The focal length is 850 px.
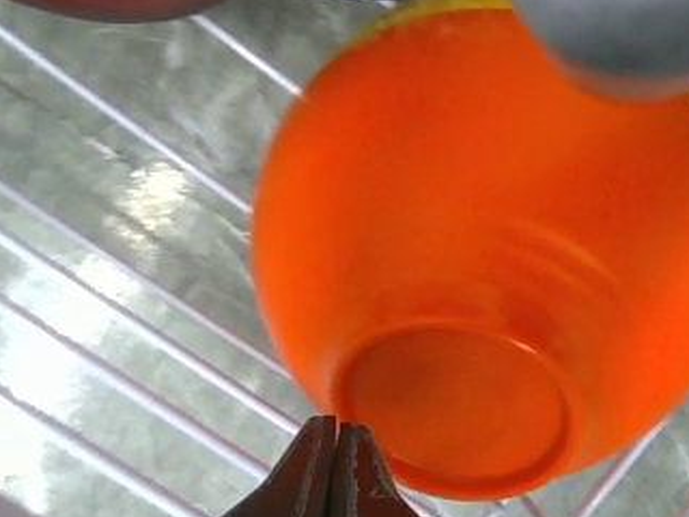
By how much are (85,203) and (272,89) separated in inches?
2.36

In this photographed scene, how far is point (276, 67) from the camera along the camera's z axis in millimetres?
233

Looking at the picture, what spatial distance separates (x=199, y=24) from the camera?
231 millimetres

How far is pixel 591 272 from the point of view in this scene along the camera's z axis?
0.495ft

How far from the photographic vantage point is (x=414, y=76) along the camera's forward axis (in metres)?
0.159

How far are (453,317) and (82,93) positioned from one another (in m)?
0.134

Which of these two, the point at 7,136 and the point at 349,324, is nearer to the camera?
the point at 349,324

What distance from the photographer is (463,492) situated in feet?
0.553

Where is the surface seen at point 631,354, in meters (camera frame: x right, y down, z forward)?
(0.055, 0.018, 0.157)

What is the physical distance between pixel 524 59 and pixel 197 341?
0.420ft

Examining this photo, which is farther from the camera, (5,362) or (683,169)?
(5,362)

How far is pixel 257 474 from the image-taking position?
24.8 cm

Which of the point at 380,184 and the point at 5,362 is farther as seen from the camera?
the point at 5,362

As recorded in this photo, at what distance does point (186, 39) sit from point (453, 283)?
0.397ft

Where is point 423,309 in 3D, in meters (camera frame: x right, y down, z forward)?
(0.014, 0.009, 0.148)

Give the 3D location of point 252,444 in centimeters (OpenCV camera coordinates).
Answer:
(-2.7, 5.5, 24.7)

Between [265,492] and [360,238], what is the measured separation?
6.3 cm

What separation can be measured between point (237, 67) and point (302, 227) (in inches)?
3.27

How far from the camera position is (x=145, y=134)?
0.234 metres

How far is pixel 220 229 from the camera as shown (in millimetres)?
238

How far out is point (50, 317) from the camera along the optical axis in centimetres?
23.9
